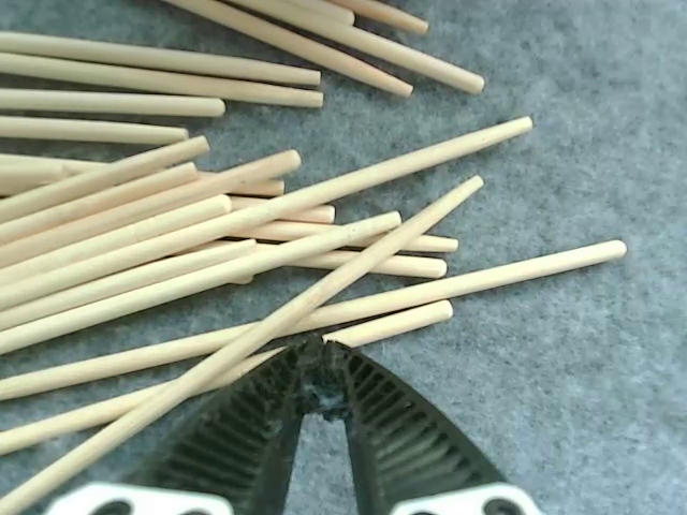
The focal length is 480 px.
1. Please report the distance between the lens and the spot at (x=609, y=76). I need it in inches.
6
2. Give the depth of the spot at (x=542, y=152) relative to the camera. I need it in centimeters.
15
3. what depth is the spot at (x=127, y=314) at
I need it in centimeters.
13
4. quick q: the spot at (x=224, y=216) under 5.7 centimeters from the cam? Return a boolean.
false
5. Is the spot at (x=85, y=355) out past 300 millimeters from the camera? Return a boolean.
false
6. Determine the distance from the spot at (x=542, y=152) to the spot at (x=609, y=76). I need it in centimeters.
4
